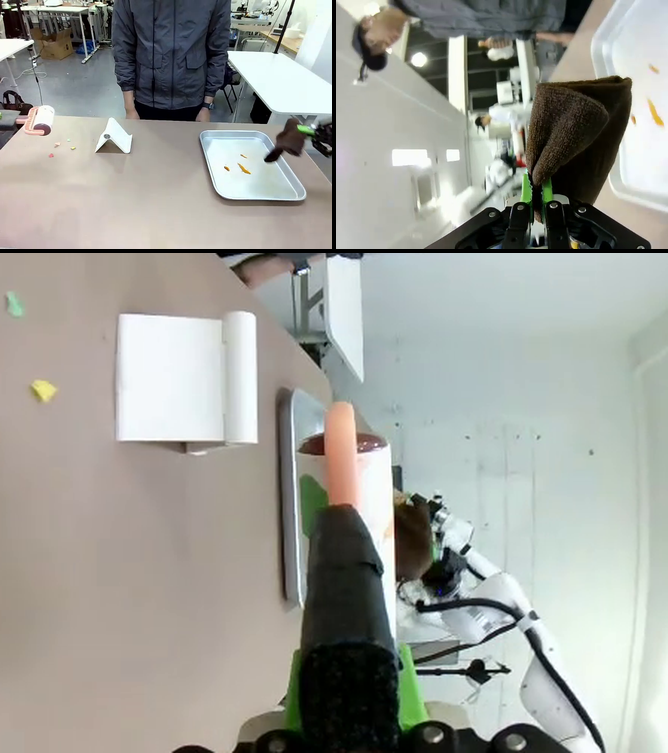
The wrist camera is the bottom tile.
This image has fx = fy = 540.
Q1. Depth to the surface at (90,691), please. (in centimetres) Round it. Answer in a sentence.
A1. From where the picture was taken, the surface at (90,691) is about 34 centimetres away.

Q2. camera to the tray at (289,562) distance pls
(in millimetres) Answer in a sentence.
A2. The z-distance from the camera to the tray at (289,562) is 836 millimetres.

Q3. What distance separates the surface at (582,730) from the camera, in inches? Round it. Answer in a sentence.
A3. Seen from the camera, the surface at (582,730) lies at a depth of 37 inches.

